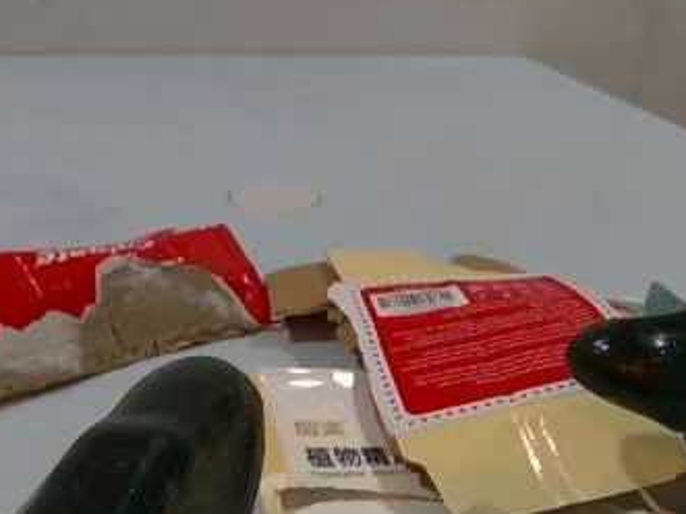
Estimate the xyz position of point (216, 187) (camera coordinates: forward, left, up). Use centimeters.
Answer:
(47.5, 6.7, 3.7)

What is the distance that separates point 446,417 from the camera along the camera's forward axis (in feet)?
0.82

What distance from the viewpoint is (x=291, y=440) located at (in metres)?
0.24

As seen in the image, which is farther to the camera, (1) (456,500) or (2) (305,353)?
(2) (305,353)

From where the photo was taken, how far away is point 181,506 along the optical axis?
2.90 inches

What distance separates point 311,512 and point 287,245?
0.20 m

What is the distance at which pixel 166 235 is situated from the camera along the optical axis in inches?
13.28

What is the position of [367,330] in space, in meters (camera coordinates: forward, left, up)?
(0.288, -0.009, -0.025)

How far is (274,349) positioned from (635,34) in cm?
77.5

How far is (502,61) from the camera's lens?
2.904ft

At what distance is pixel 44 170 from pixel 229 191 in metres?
0.10

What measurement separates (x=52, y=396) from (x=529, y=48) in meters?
0.75

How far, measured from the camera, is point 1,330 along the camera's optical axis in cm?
28.0

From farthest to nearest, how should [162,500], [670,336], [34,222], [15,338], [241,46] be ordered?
[241,46]
[34,222]
[15,338]
[670,336]
[162,500]

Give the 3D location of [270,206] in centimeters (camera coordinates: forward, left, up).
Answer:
(45.5, 3.7, 2.6)

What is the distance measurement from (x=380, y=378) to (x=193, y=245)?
0.10 metres

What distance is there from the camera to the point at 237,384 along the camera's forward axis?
0.326 ft

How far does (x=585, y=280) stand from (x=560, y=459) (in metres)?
0.16

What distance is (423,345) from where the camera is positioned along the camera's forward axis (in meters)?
0.28

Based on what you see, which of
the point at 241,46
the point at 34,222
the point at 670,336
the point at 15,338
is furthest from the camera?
the point at 241,46

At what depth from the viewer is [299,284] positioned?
34.1cm

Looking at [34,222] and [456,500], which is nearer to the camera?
[456,500]

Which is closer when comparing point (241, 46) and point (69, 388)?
point (69, 388)
